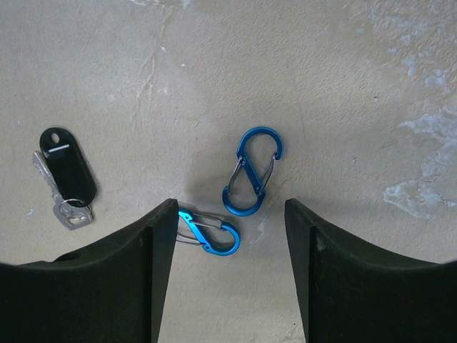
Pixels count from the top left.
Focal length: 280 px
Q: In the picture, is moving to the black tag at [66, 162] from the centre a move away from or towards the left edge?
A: towards
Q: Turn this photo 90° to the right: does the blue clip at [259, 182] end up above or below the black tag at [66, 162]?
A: below
